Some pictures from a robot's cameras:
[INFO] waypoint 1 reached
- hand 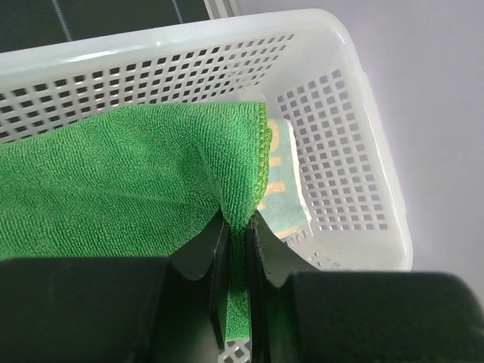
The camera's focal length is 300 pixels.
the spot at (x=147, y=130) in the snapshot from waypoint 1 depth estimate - 5.7 inches
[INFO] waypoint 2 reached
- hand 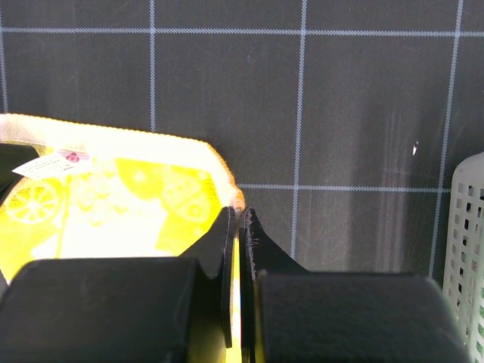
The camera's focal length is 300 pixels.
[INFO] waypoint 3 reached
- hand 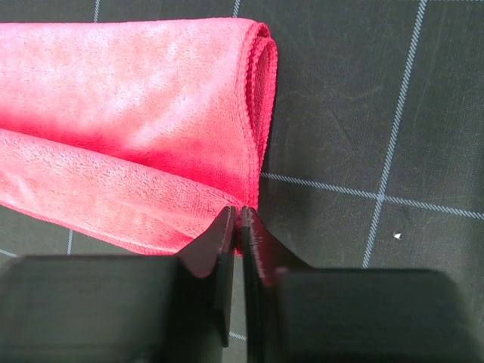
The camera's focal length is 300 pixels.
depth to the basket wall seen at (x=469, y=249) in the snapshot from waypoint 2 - 6.9 inches
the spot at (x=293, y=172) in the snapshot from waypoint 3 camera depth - 7.0 inches
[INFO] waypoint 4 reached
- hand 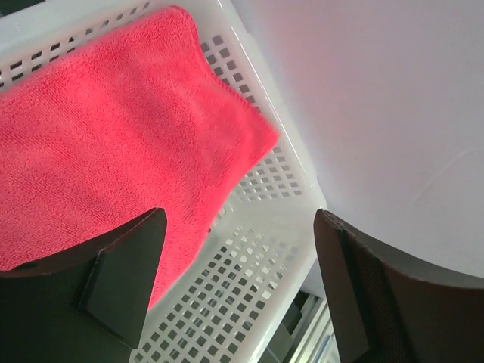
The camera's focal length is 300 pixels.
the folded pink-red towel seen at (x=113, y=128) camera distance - 7.6 inches
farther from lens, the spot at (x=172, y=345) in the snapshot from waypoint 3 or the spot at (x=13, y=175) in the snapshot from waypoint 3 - the spot at (x=13, y=175) in the snapshot from waypoint 3
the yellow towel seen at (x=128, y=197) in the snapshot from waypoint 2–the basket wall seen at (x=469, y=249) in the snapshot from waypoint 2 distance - 8.8 inches
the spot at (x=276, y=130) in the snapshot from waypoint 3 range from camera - 7.1 inches
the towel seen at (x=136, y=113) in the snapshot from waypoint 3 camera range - 7.4 inches
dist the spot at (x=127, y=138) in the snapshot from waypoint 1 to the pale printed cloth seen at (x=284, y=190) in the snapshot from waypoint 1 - 7.6 inches
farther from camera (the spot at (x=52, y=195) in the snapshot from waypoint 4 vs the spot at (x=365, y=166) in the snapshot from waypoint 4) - the spot at (x=365, y=166) in the snapshot from waypoint 4
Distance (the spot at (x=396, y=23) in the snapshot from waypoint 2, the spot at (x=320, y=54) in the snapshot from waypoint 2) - 2.2 inches
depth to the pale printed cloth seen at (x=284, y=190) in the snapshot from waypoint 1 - 12.2 inches
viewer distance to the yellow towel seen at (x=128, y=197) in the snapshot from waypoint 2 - 8.5 inches
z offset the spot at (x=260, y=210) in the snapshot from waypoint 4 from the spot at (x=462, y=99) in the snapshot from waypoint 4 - 5.9 inches
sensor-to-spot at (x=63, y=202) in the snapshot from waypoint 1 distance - 5.8 inches
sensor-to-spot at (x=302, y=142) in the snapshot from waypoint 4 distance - 10.7 inches
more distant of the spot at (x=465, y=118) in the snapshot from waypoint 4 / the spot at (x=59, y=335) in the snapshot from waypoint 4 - the spot at (x=465, y=118) in the snapshot from waypoint 4
